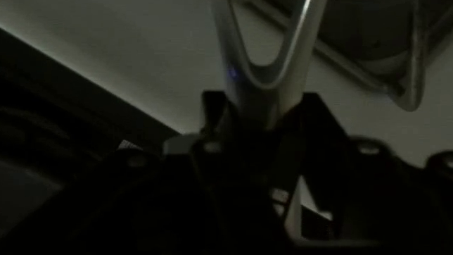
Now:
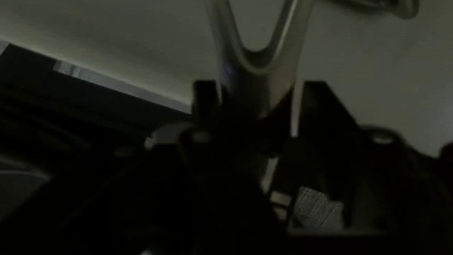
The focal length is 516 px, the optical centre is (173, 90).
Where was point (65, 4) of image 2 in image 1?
[99, 27]
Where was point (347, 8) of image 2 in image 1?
[353, 83]
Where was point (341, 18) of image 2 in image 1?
[346, 91]
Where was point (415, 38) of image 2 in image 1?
[405, 122]
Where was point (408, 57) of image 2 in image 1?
[395, 136]
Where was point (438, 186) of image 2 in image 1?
on the gripper
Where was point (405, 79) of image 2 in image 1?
hidden
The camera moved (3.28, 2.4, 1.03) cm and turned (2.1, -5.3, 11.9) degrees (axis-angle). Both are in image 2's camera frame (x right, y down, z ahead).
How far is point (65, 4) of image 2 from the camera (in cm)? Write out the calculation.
In image 1: (99, 27)
Lens distortion: small
Without the rotation = (99, 27) rotated by (-2.1, 5.3, -11.9) degrees = (138, 58)
Disparity in x = 138 - 65 = 73 px
Pixels from centre = 138 - 173 = -35 px
Depth = (focal length * move right - pixels from centre * move ahead) / disparity = (516 * 3.28 - (-35) * 1.03) / 73 = (1692.48 - (-36.05)) / 73 = 1728.53 / 73 = 23.7 cm
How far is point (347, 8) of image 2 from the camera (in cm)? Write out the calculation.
In image 1: (353, 83)
Lens distortion: small
Without the rotation = (353, 83) rotated by (-2.1, 5.3, -11.9) degrees = (404, 59)
Disparity in x = 404 - 347 = 57 px
Pixels from centre = 404 - 173 = 231 px
Depth = (focal length * move right - pixels from centre * move ahead) / disparity = (516 * 3.28 - 231 * 1.03) / 57 = (1692.48 - 237.93) / 57 = 1454.55 / 57 = 25.5 cm
